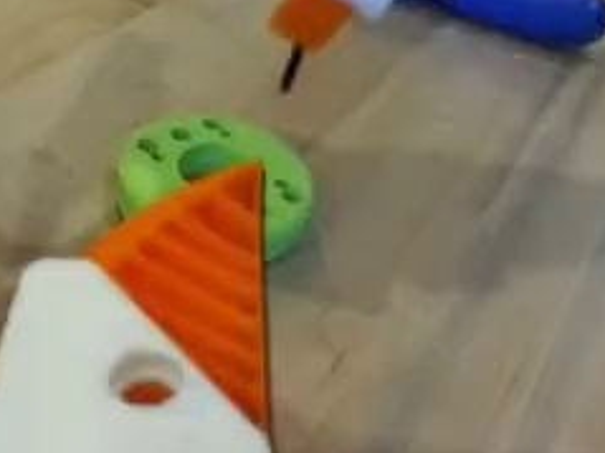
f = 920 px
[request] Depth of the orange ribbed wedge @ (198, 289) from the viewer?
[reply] 0.130 m
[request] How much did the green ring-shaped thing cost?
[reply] I can't tell its price from a photo.
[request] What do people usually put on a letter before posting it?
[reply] A postage stamp
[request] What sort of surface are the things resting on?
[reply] They're on a brownish-beige surface with streaks that look a bit like wood grain.
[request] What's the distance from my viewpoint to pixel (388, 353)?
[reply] 0.386 m
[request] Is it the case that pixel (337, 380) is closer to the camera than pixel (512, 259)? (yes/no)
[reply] yes
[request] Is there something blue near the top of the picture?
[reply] Yes, part of a blue object shows in the top right corner.
